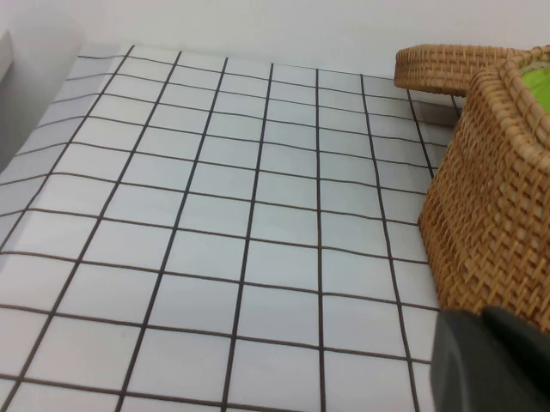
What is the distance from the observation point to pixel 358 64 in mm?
696

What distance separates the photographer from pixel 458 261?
0.368 m

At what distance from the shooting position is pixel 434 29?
26.27 inches

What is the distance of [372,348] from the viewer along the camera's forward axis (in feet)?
1.184

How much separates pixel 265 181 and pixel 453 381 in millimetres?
400

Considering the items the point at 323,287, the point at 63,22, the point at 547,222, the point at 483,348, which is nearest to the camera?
the point at 483,348

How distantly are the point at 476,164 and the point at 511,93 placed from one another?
5.0 centimetres

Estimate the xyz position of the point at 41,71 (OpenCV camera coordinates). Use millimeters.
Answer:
(-303, -193, 693)

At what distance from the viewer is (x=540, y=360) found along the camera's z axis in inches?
3.42

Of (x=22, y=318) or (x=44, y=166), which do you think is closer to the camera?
(x=22, y=318)

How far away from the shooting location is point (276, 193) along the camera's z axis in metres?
0.478

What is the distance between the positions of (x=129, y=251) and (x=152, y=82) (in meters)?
0.278

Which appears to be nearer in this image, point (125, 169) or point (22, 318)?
point (22, 318)

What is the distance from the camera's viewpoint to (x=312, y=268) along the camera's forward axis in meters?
0.412

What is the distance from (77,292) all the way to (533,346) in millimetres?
325

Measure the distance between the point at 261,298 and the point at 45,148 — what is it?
259 millimetres

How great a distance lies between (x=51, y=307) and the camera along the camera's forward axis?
0.350 m

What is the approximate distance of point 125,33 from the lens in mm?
662

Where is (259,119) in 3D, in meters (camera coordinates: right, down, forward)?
(-0.014, -0.109, 0.578)

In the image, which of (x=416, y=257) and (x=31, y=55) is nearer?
(x=416, y=257)

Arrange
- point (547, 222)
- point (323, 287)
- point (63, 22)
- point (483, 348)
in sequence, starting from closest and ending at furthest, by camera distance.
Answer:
point (483, 348) → point (547, 222) → point (323, 287) → point (63, 22)

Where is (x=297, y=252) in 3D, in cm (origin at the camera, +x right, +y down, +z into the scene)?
(2.1, 2.9, 42.3)

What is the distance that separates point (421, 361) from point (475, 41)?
48.5 centimetres
